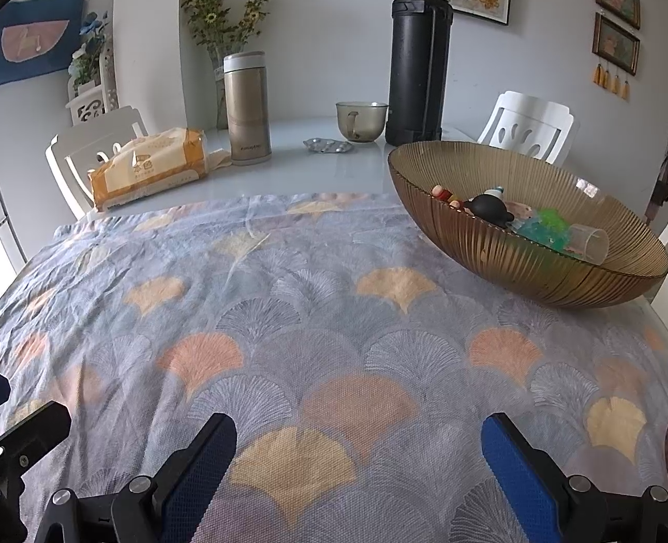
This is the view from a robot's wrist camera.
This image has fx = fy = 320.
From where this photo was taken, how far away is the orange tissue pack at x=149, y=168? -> 40.8 cm
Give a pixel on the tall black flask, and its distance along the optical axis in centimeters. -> x=418, y=59, 46.0 cm
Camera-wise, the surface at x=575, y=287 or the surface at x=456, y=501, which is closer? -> the surface at x=456, y=501
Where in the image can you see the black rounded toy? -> x=488, y=207
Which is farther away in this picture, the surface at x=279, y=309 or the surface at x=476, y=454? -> the surface at x=279, y=309
